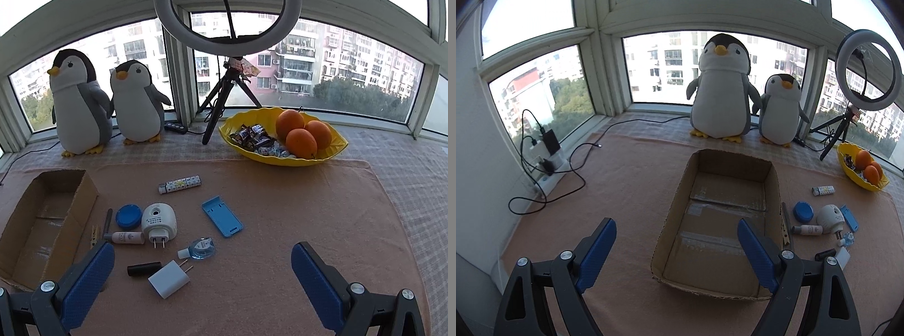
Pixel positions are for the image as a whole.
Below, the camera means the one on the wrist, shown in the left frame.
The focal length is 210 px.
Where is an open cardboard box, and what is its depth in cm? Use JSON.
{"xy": [84, 197], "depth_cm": 35.5}
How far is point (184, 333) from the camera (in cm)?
22.0
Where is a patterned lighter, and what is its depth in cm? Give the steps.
Location: (180, 184)
Opposite edges: (158, 189), (200, 179)
Size in the image = √((200 − 158)² + (189 − 179)²) = 43 px
True size ≈ 8.3 cm
Depth = focal length × true size / size in the image = 210 × 8.3 / 43 = 40.5 cm
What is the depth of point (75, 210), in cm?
31.9
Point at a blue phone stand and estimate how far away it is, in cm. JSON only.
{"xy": [222, 221], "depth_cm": 34.1}
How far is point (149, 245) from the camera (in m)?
0.322
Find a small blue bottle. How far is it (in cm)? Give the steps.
Location: (202, 248)
Opposite edges: (178, 257), (213, 244)
Size in the image = √((213 − 178)² + (257 − 244)²) = 37 px
True size ≈ 5.6 cm
Depth = focal length × true size / size in the image = 210 × 5.6 / 37 = 31.8 cm
